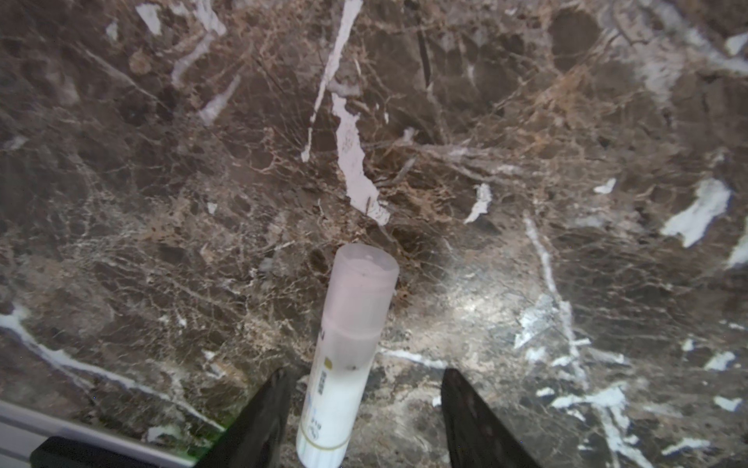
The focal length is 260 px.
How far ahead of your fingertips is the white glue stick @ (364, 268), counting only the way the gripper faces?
It's 17 mm.

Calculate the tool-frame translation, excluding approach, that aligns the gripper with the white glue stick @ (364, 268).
Move 1 mm right and 35 mm up.

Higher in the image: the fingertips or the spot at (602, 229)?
The spot at (602, 229) is higher in the image.

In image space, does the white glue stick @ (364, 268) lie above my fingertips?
Yes.

